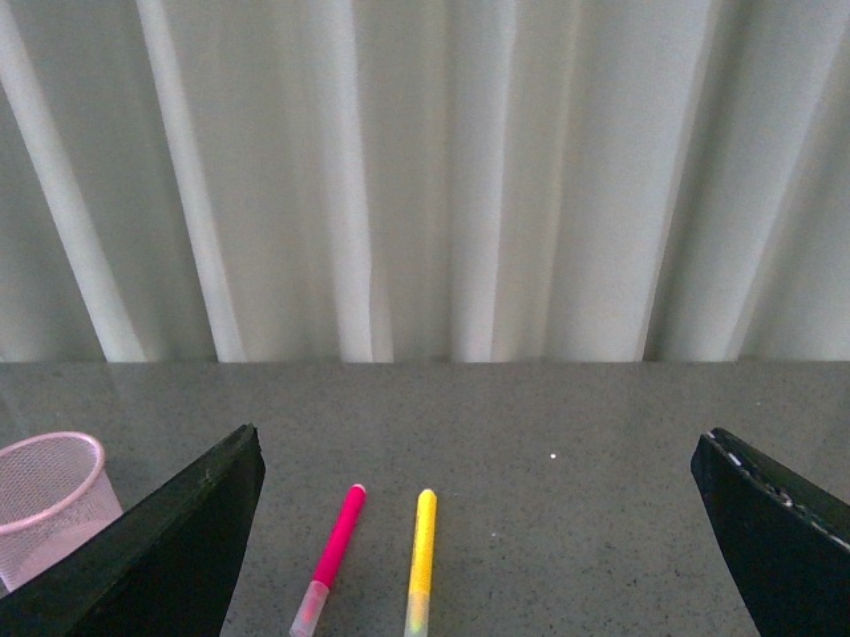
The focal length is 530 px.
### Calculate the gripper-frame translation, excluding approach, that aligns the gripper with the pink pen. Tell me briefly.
Approximately 8.8 cm left and 28.0 cm down.

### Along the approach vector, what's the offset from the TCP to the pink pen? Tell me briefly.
14.5 cm from the fingertips.

